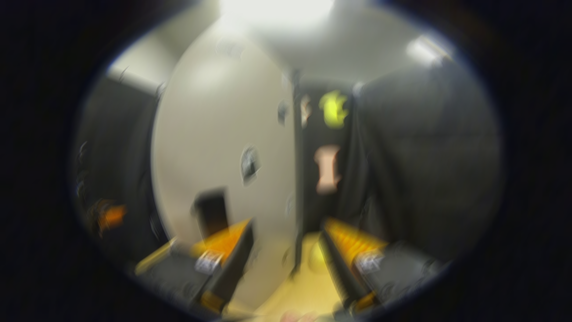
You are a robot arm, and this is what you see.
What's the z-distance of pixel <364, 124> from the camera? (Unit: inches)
36.4 in

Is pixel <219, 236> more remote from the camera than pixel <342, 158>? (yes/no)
no

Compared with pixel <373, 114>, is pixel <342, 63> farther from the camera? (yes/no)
yes

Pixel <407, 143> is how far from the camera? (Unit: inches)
22.7 in

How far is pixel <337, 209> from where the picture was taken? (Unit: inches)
38.6 in

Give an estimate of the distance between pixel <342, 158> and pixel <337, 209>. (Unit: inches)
17.3 in

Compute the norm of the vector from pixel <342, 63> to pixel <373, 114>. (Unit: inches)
31.6 in

